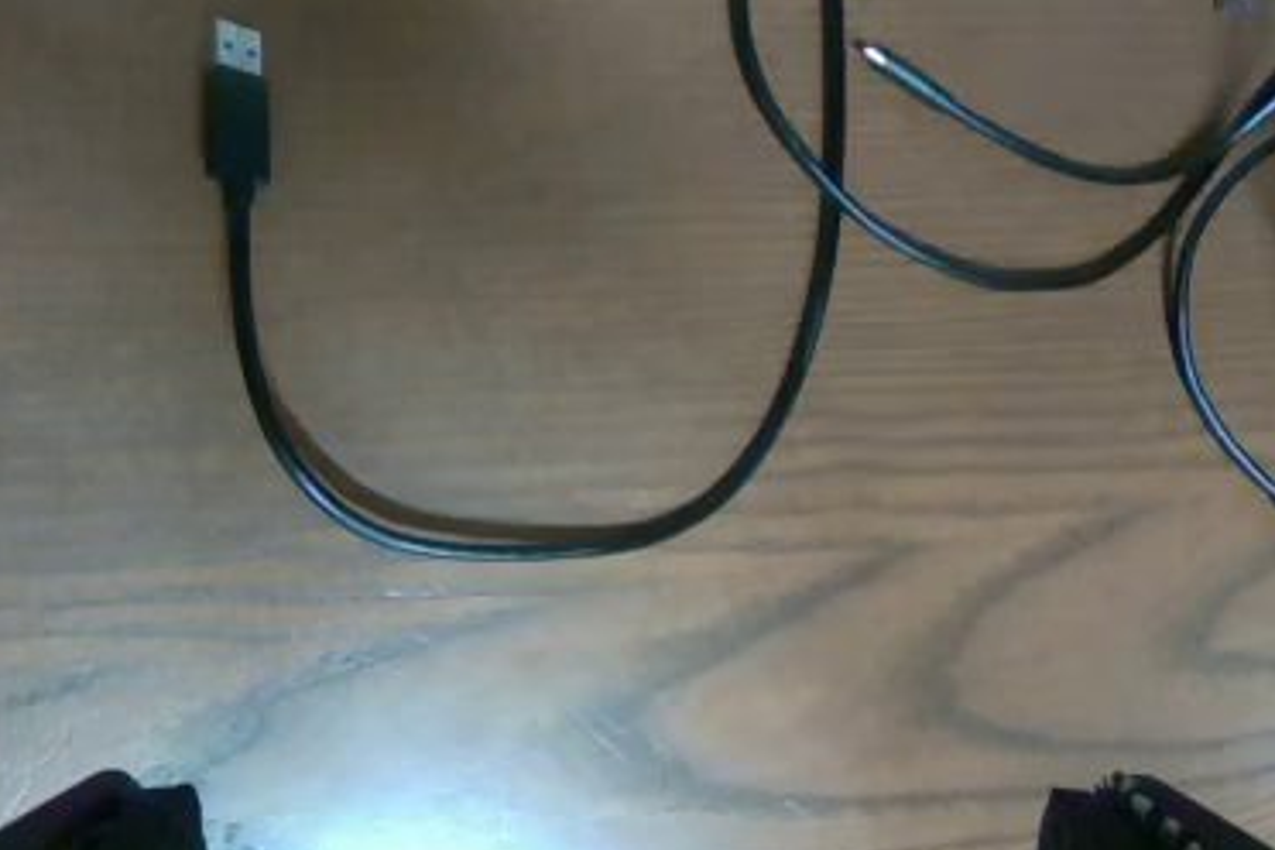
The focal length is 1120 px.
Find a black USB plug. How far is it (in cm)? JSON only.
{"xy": [234, 87], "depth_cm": 27.5}
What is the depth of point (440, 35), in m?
0.293
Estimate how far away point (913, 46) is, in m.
0.336
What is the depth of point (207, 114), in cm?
27.4
